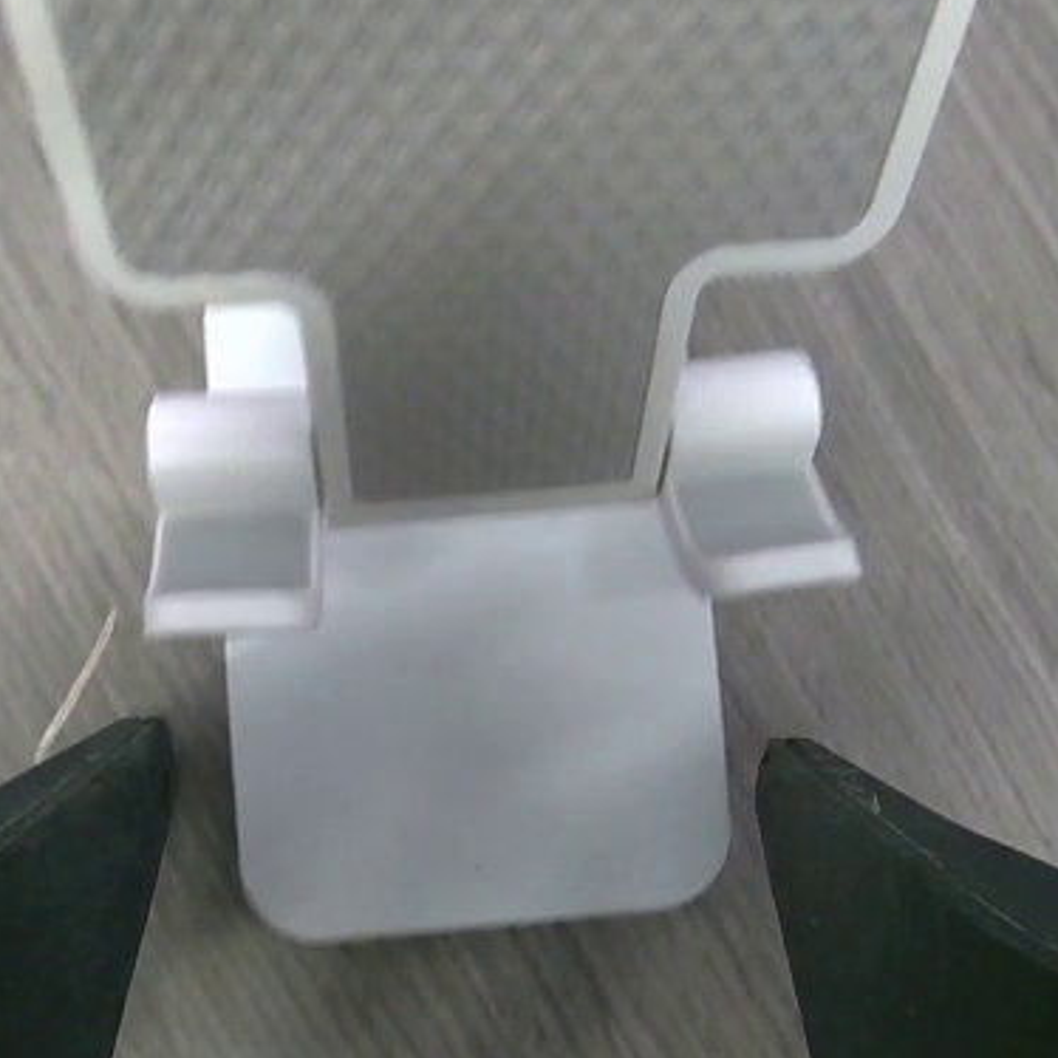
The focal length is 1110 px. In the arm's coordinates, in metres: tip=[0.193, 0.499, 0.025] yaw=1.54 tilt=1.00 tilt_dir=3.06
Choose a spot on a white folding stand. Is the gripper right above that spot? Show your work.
White folding stand: at (479, 739)
Where the gripper would land: (456, 766)
Error right in the image ≈ 0.003 m
Error up in the image ≈ 0.004 m
Image right, in the arm's axes = (cos(yaw), sin(yaw)) = (cos(1.54), sin(1.54)) = (0.031, 1.000)
Image up, in the arm's axes = (-sin(yaw), cos(yaw)) = (-1.000, 0.031)
Move = error right × image right + error up × image up = 0.003 × (0.031, 1.000) + 0.004 × (-1.000, 0.031) = (-0.004, 0.003) m
Target = tip + move = (0.193, 0.499) + (-0.004, 0.003) = (0.189, 0.502) m
Length of the move = √((-0.004)² + 0.003²) = 0.005 m
Lined up (within 0.02 m)? 0.005 < 0.02, so yes
